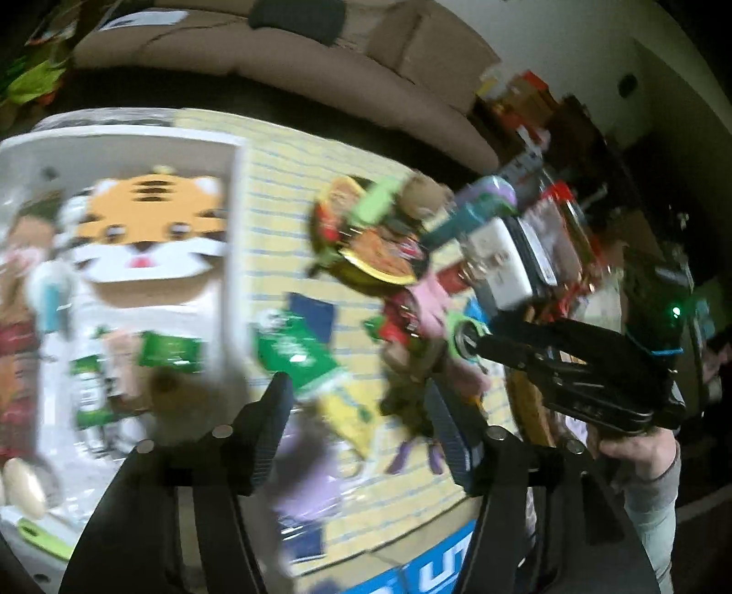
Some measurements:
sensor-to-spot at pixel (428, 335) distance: 0.37 m
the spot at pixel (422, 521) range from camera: 0.25 m
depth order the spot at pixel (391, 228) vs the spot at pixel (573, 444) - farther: the spot at pixel (391, 228)
